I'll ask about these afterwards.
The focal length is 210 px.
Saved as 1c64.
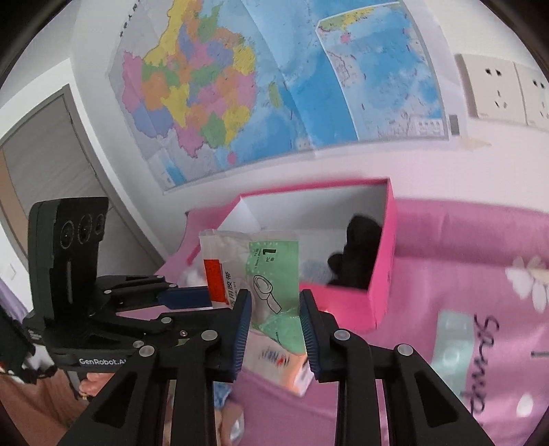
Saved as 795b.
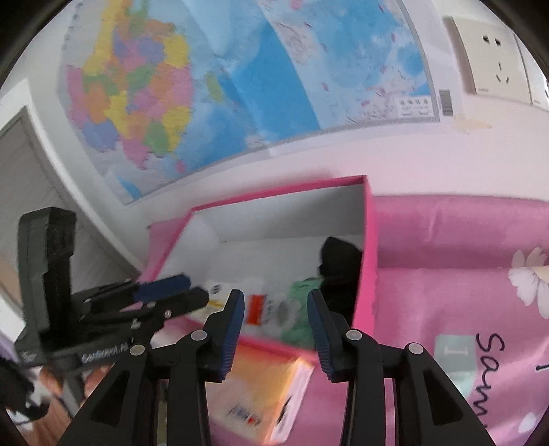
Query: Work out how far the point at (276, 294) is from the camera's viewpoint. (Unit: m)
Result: ~0.222m.
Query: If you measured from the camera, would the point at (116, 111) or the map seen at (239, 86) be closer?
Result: The map seen at (239, 86).
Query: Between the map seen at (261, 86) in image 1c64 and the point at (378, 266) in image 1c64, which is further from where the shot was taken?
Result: The map seen at (261, 86) in image 1c64.
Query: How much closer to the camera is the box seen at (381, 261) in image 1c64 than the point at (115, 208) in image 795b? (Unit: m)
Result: 0.558m.
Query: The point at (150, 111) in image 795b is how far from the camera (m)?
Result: ~0.268m.
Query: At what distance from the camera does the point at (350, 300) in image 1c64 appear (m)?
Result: ~0.170m.
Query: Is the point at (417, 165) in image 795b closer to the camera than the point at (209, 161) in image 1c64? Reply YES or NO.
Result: YES.
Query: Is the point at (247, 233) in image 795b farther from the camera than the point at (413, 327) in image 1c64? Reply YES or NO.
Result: YES.
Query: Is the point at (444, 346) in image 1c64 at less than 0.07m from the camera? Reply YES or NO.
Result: NO.
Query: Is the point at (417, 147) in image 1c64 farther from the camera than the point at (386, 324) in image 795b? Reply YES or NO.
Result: YES.
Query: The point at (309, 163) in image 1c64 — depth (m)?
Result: ~0.339m.
